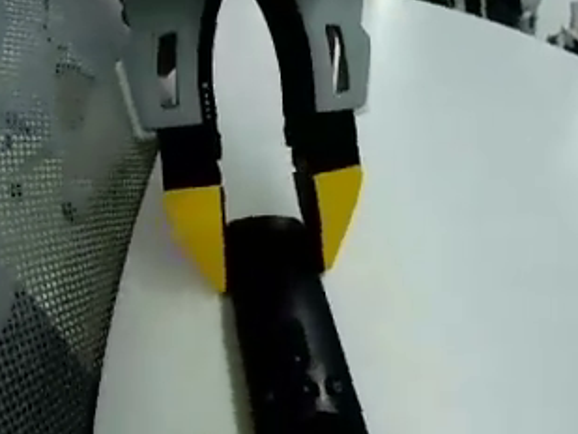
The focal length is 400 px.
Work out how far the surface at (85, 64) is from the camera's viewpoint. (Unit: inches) 7.8 inches.
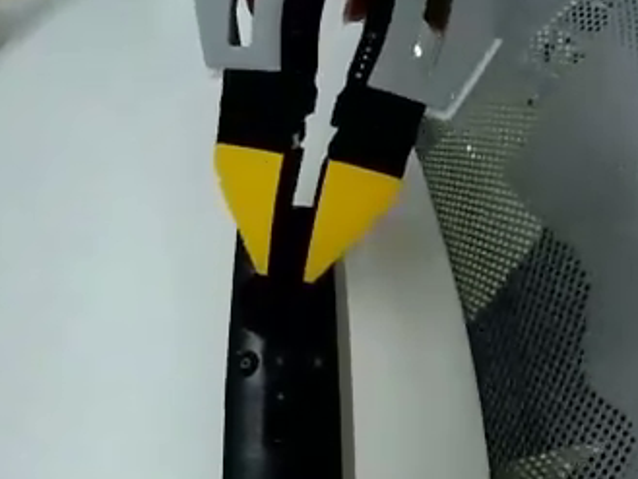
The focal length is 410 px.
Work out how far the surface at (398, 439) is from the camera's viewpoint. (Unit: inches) 5.0 inches.
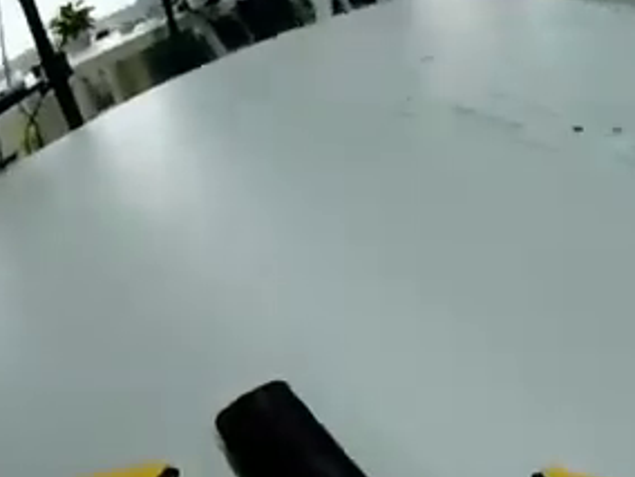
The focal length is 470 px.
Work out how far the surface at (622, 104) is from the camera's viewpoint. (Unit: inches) 14.0 inches.
